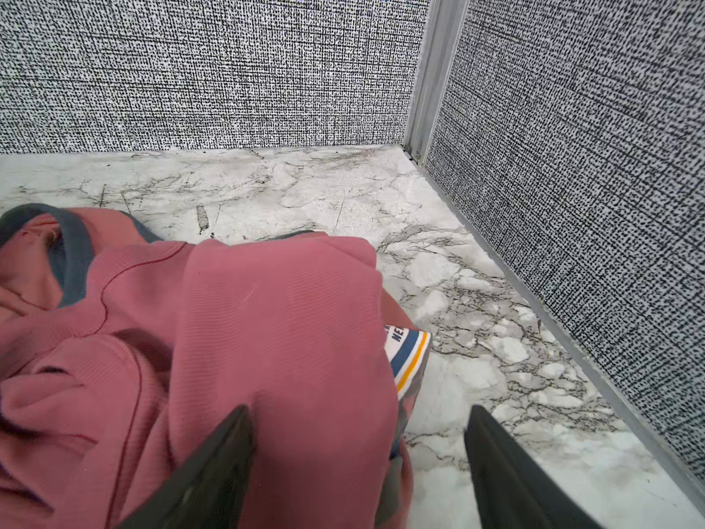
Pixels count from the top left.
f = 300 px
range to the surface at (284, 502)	98 millimeters
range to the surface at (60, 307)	207 millimeters
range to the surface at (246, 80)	406 millimeters
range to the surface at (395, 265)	293 millimeters
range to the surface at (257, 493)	99 millimeters
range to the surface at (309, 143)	482 millimeters
